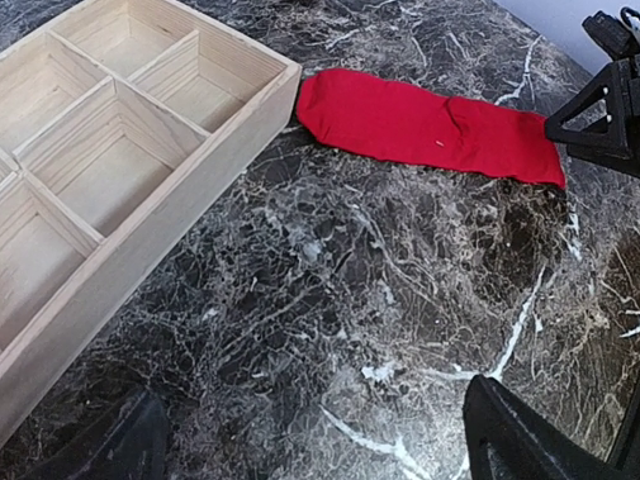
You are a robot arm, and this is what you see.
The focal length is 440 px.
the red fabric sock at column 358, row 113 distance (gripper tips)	23.7 cm.
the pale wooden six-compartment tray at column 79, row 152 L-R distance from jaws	13.6 cm to the left.
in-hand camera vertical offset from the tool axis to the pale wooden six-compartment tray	0.4 cm up.
